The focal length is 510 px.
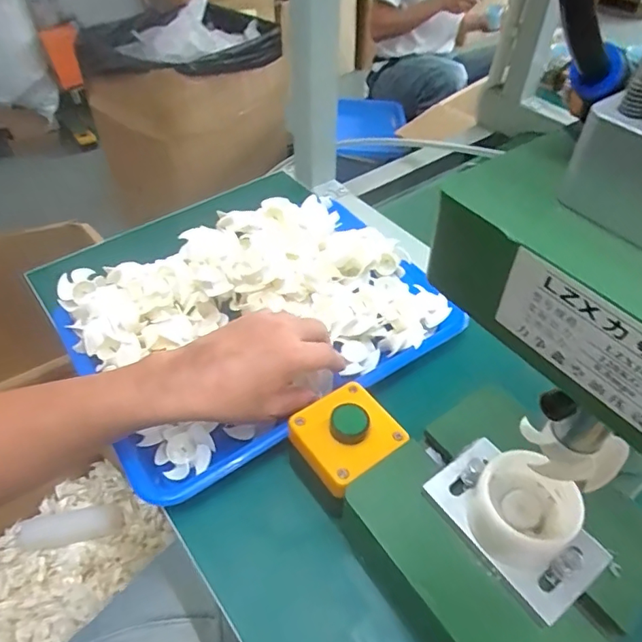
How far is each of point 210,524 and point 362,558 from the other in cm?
11.7

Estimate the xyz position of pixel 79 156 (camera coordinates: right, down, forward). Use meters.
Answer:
(-1.015, -0.694, 2.144)

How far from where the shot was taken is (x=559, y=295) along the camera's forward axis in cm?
13.7

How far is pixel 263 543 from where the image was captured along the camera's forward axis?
0.381 metres

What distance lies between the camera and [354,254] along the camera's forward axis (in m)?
0.524

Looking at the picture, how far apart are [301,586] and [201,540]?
8.2 cm

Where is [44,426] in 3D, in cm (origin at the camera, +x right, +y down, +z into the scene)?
(-18.4, 7.0, 33.8)

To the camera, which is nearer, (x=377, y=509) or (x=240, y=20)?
(x=377, y=509)

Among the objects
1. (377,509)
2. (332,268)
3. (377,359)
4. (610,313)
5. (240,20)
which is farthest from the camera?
(240,20)

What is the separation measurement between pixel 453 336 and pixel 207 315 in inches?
9.30

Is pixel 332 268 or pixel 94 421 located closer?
pixel 94 421

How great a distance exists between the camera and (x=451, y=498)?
1.072ft

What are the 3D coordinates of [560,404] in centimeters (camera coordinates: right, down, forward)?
(9.4, 3.3, 20.0)

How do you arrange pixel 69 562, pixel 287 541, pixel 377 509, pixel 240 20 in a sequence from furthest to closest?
1. pixel 240 20
2. pixel 69 562
3. pixel 287 541
4. pixel 377 509

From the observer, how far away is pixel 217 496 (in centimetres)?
40.2

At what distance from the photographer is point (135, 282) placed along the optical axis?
18.92 inches

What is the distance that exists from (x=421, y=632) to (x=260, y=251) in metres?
0.345

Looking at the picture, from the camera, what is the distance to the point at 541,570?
0.296m

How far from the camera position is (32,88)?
2167mm

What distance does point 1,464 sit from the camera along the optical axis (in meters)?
0.342

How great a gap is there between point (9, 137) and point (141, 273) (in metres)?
2.262

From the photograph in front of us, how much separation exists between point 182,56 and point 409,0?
84.7 cm
